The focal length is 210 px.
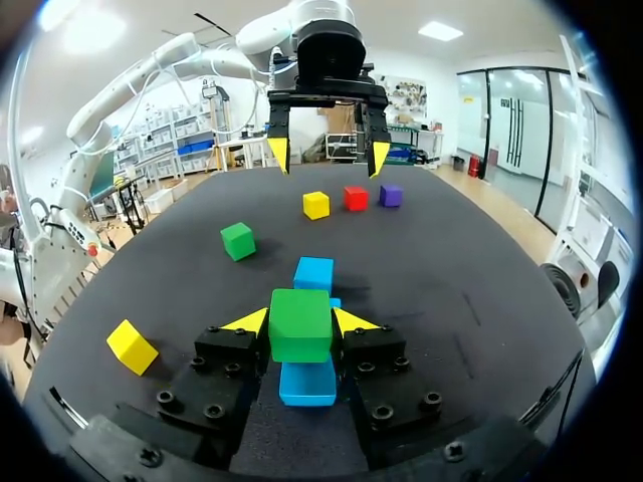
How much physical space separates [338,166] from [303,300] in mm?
537

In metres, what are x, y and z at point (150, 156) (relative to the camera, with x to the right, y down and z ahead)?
(-3.872, -1.904, 3.934)

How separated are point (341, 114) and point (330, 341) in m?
4.12

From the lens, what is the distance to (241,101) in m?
3.58

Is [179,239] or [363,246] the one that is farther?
[179,239]

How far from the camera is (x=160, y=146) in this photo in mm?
3842

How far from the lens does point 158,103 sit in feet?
11.05

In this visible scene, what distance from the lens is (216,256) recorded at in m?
0.25

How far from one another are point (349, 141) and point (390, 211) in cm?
347.0

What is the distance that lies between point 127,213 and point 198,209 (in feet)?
4.32

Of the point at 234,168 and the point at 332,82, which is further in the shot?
the point at 234,168

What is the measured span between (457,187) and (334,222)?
3.35 metres

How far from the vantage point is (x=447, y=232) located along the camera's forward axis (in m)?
0.26

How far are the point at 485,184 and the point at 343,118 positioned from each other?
2999 mm

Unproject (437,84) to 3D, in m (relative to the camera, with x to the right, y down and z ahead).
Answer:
(2.855, -3.254, 3.129)

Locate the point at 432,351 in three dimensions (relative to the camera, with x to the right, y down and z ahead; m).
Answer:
(0.096, 0.091, 0.123)

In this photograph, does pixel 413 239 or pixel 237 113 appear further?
pixel 237 113

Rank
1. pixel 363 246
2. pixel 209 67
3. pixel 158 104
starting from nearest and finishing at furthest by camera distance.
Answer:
1. pixel 363 246
2. pixel 209 67
3. pixel 158 104

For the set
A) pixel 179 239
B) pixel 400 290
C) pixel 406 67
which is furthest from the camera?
pixel 406 67

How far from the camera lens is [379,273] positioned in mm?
207

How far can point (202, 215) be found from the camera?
35.6 centimetres

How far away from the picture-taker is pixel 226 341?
6.5 centimetres

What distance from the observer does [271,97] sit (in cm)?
19.8
